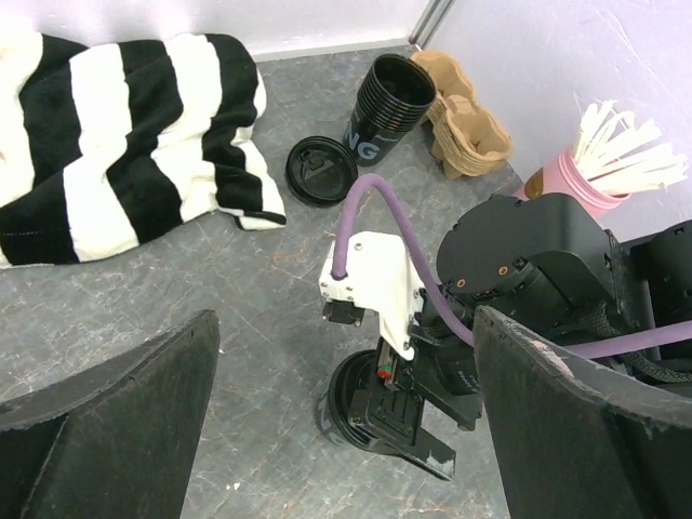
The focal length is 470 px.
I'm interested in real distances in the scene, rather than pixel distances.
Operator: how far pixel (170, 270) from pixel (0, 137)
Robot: 19.7 cm
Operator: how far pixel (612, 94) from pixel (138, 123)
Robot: 65.2 cm
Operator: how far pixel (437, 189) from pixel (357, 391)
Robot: 47.8 cm
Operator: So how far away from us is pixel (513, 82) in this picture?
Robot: 80.4 cm
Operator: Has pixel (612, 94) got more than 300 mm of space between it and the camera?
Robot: yes
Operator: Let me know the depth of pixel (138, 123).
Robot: 49.5 cm
